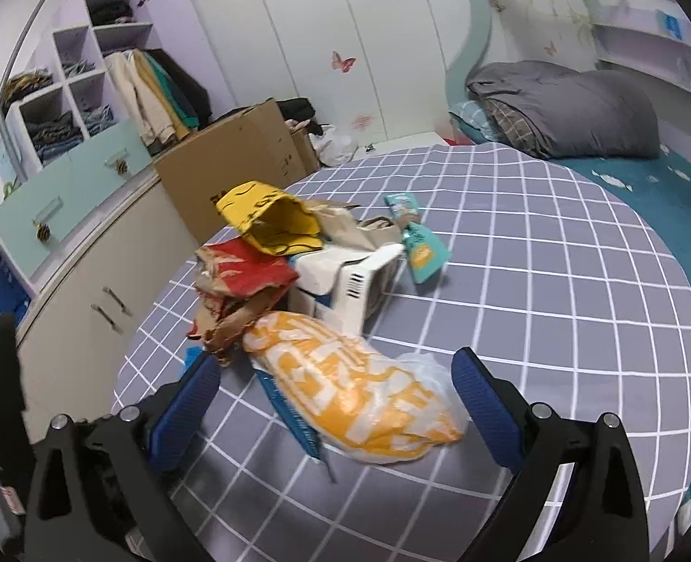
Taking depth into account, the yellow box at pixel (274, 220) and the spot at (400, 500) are 8.0 in apart.
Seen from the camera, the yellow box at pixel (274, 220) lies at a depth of 8.4 in.
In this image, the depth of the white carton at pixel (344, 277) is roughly 6.9 in.
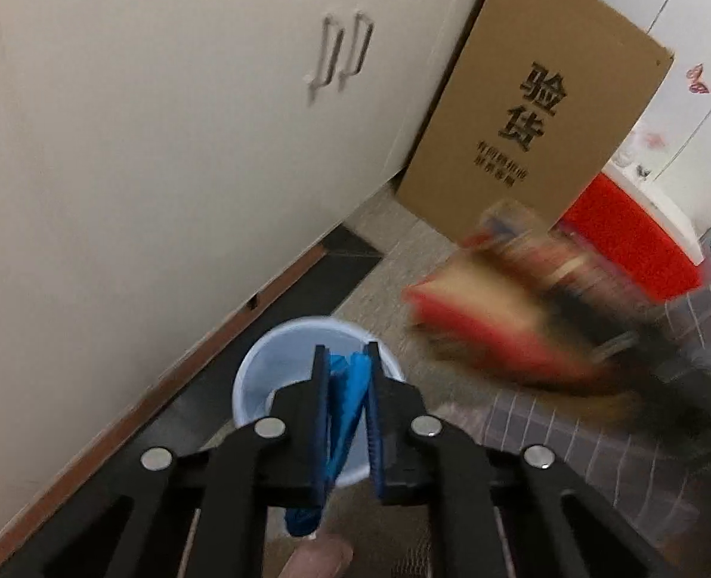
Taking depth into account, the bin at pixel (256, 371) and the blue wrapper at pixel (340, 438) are 19.1 in apart.
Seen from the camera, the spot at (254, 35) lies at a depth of 11.1 in.
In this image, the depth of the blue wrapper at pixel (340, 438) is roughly 3.8 in.
